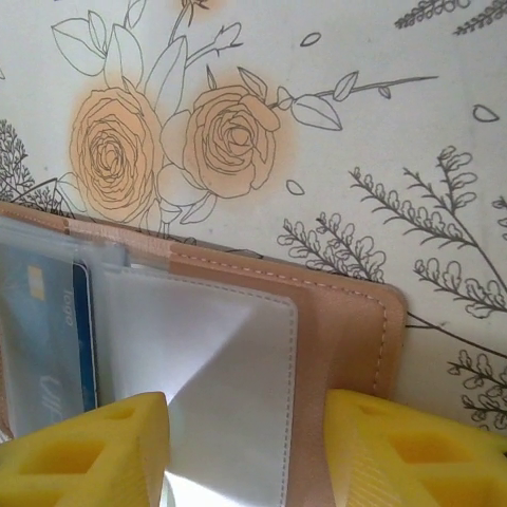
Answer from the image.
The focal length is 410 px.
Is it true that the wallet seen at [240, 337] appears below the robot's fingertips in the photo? No.
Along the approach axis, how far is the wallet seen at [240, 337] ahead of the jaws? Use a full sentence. The forward offset of the wallet seen at [240, 337] from the gripper's fingertips along the gripper's pointing direction is 15 millimetres.
